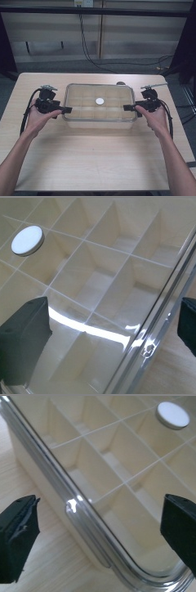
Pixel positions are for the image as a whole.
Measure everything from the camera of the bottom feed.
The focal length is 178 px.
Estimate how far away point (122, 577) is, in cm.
9.7
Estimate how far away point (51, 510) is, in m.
0.18
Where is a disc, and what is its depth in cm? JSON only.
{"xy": [172, 415], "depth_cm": 17.8}
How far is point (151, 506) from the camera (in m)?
0.21
